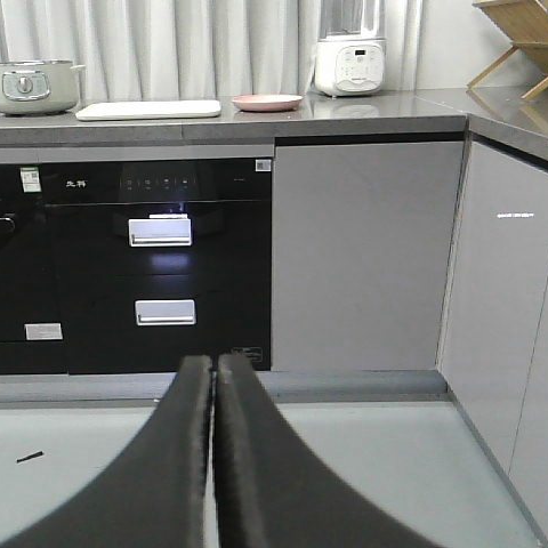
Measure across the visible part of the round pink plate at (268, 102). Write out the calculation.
Real size ≈ 17.1 cm
Opposite edges: (234, 102), (298, 102)
Apparent size = 298 - 234 = 64 px
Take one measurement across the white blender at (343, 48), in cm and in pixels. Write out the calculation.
Real size ≈ 20.7 cm
Opposite edges: (316, 48), (385, 48)
Apparent size = 385 - 316 = 69 px
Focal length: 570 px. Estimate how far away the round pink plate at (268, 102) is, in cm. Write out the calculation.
Distance from the camera = focal length × real size / apparent size = 570 × 17.1 / 64 = 152.3 cm
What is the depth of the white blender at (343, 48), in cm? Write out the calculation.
Distance from the camera = focal length × real size / apparent size = 570 × 20.7 / 69 = 171.0 cm
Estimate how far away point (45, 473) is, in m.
1.45
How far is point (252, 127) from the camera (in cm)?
137.6
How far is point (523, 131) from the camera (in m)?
1.11
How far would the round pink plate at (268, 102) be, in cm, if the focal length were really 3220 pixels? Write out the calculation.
Distance from the camera = focal length × real size / apparent size = 3220 × 17.1 / 64 = 860.3 cm
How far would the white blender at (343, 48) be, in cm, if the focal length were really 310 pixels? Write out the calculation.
Distance from the camera = focal length × real size / apparent size = 310 × 20.7 / 69 = 93.0 cm
